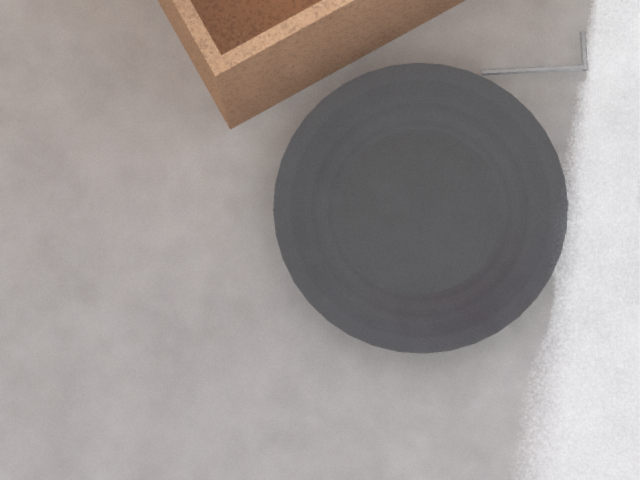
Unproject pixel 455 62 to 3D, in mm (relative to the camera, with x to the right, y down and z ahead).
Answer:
(94, -124, 1591)

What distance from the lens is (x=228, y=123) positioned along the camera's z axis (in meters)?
1.565

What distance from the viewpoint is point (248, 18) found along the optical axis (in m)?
1.595

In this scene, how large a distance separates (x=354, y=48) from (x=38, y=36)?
0.225 m

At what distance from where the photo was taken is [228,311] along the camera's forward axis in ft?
5.144

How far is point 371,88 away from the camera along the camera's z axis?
1571mm

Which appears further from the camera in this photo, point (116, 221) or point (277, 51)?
point (116, 221)

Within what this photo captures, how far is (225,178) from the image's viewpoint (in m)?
1.582

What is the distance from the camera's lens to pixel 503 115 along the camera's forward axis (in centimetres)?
156.8

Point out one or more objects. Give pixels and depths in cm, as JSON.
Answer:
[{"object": "plate", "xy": [420, 208], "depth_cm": 157.2}]

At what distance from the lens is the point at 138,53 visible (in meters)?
1.596

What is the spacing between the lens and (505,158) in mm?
1572

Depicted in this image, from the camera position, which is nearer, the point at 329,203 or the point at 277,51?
the point at 277,51

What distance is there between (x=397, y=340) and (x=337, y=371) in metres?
0.049

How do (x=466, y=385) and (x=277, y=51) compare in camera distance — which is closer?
(x=277, y=51)

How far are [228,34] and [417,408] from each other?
11.47 inches

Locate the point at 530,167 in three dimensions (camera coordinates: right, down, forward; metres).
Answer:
(0.144, -0.050, 1.565)

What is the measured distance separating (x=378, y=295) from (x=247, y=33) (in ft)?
0.675
